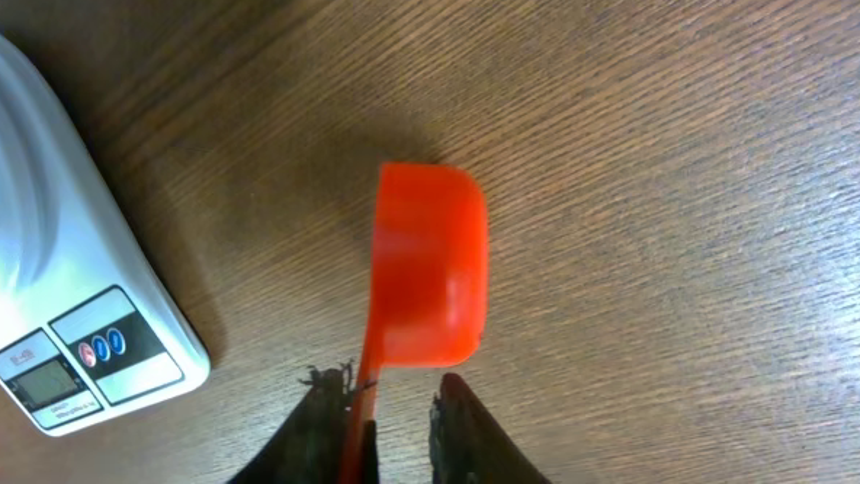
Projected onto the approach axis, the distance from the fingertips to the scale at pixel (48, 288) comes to 12 cm.
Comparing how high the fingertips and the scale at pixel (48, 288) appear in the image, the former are lower.
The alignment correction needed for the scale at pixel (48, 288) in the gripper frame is 17 cm to the left and 6 cm down.
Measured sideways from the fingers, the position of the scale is 17 cm to the left.
